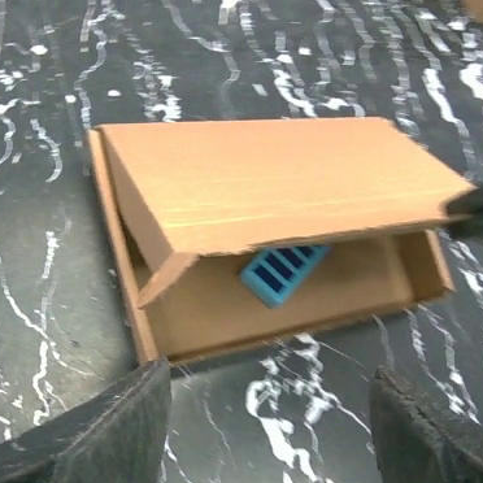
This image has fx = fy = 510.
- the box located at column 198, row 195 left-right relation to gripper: left
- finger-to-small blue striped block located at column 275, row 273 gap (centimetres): 16.6
